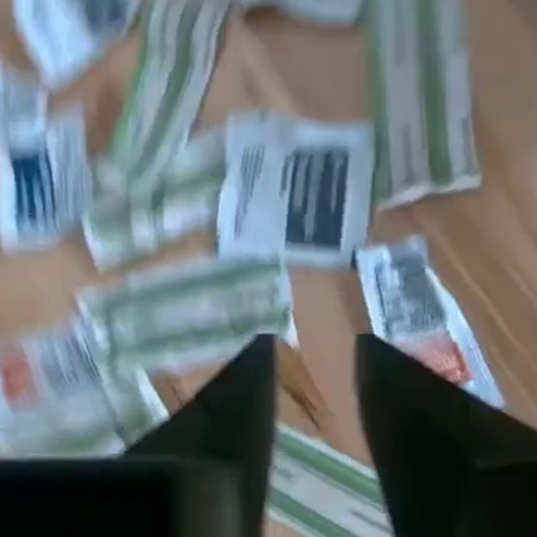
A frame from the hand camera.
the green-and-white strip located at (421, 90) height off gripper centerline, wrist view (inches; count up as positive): 2.1
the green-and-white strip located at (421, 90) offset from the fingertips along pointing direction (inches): 3.4
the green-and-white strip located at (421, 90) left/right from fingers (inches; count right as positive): 1.6
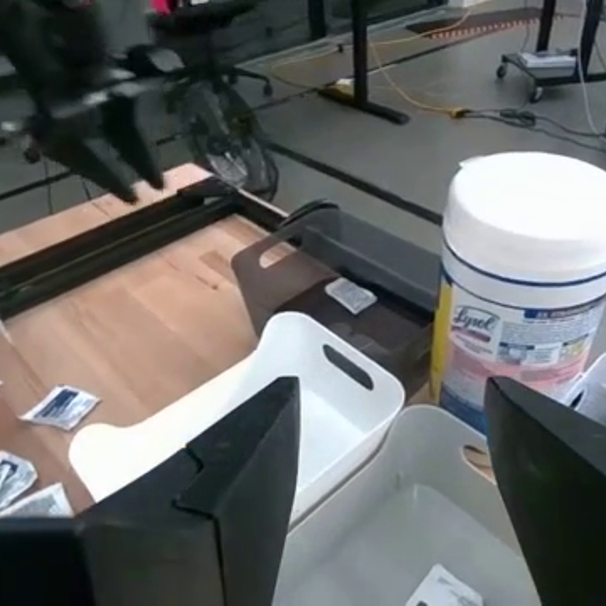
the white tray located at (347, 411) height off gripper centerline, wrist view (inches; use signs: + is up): -7.4
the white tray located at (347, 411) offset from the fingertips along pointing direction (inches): 11.7
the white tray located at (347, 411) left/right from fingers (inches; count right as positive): -0.5
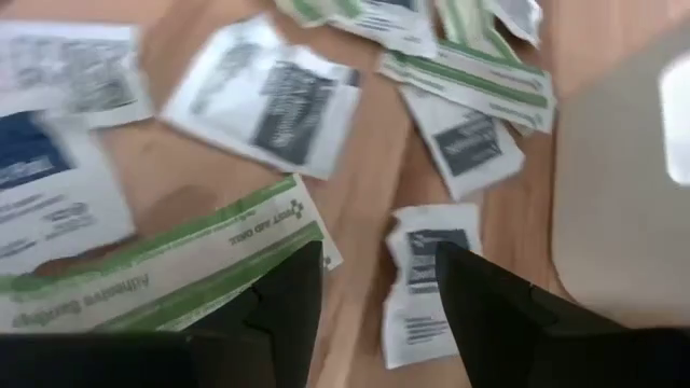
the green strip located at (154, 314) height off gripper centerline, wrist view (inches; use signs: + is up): -0.2
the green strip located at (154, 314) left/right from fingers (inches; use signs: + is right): -2.4
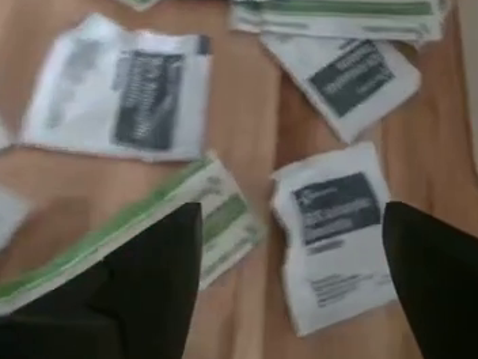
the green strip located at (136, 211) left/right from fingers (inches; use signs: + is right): -1.9
